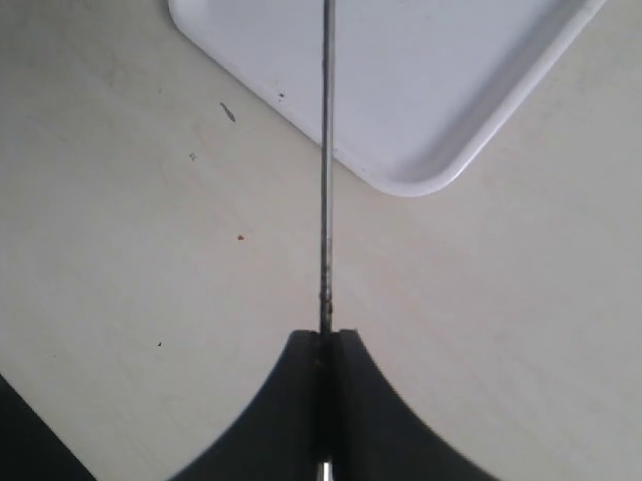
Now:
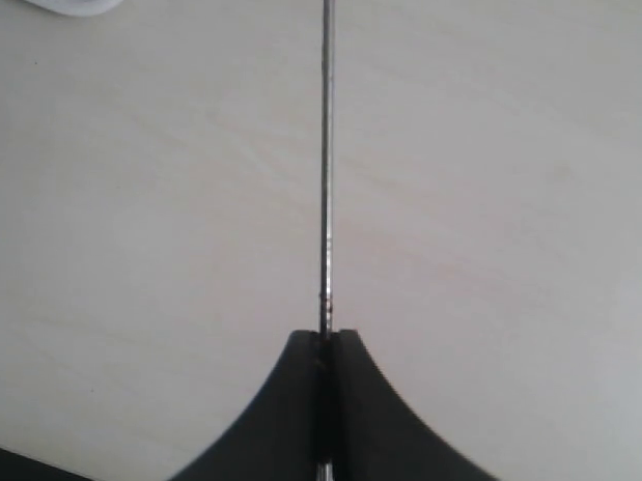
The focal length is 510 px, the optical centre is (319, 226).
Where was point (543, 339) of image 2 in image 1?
out of view
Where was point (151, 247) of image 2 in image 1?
hidden
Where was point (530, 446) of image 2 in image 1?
out of view
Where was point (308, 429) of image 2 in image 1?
on the gripper
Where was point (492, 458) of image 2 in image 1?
out of view
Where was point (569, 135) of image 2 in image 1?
out of view
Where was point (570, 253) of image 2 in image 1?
out of view
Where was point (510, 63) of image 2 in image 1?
out of view
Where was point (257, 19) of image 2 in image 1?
[598, 246]
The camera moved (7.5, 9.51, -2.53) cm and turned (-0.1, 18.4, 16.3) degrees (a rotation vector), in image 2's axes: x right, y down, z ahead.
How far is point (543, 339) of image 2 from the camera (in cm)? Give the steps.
In image 1: out of view, so can't triangulate
Estimated depth ≈ 27.5 cm
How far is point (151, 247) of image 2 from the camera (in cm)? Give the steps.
In image 1: hidden, so can't triangulate
Estimated depth ≈ 27.4 cm
